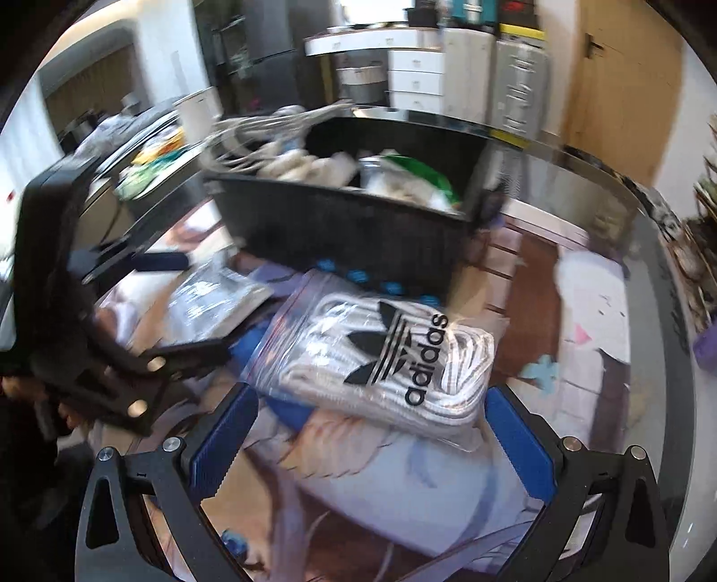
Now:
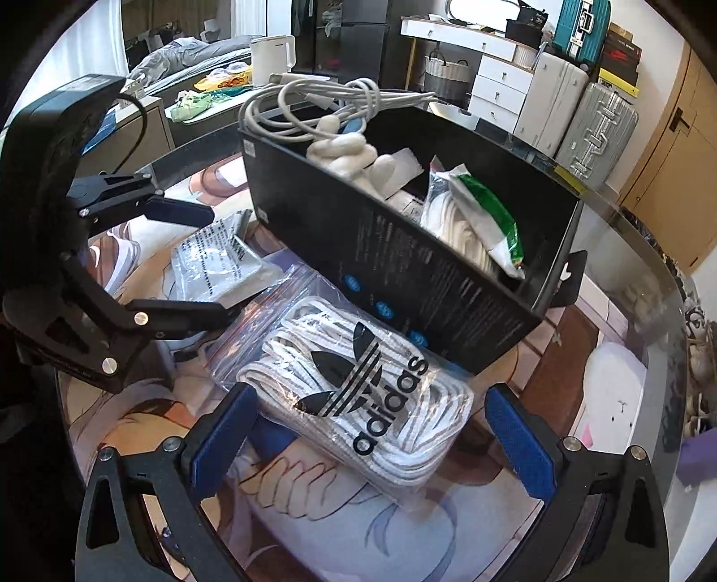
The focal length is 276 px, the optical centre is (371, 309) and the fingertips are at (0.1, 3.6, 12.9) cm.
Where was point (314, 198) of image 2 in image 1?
[282, 206]
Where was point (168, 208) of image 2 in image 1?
[154, 260]
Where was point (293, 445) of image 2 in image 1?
[317, 411]
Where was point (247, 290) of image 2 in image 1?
[244, 310]
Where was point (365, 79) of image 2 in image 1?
[289, 106]
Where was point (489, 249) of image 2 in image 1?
[428, 204]
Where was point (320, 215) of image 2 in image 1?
[291, 222]
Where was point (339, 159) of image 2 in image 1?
[289, 172]
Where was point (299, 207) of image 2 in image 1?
[271, 221]
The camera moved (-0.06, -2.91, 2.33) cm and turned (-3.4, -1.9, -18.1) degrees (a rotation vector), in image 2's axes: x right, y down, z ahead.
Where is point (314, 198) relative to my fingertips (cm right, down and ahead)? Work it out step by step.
In image 1: (282, 206)
Lens distortion: too large to triangulate
Depth by eye ≈ 11.4 cm
Right of the camera ≈ -2.5 cm
Down from the camera ≈ -4.9 cm
From the fingertips = (right, down, depth) - fingertips = (-2.5, -4.9, 11.4) - (0.1, 3.6, 12.9) = (-2.6, -8.5, -1.5) cm
Between the fingers? no
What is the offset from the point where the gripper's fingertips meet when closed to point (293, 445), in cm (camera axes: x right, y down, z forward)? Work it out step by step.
In image 1: (317, 411)
Lens distortion: too large to triangulate
Depth by eye ≈ 11.1 cm
Right of the camera ≈ -3.6 cm
Down from the camera ≈ 6.2 cm
From the fingertips = (right, down, depth) - fingertips = (-3.6, 6.2, 11.1) - (0.1, 3.6, 12.9) = (-3.7, 2.6, -1.8) cm
Between the fingers? no
